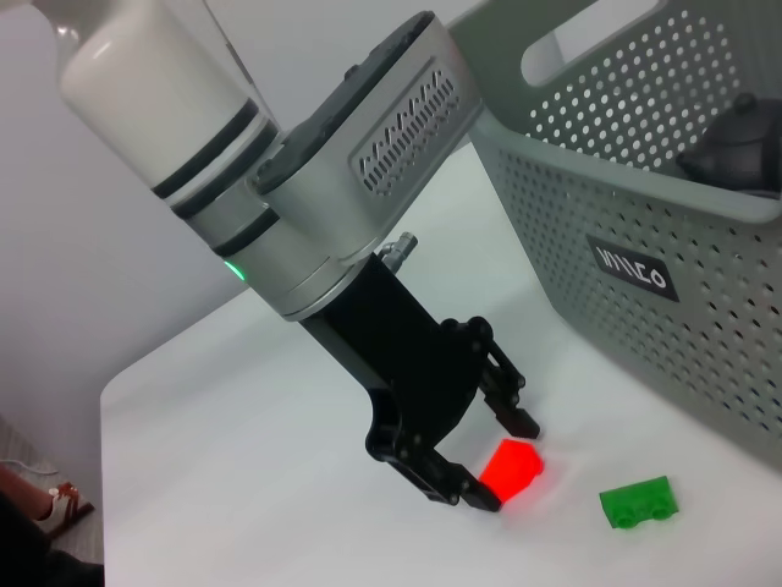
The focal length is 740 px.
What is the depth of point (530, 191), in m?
0.38
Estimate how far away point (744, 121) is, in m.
0.48
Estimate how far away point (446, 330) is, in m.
0.36
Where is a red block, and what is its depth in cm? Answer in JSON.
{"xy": [512, 467], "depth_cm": 39.0}
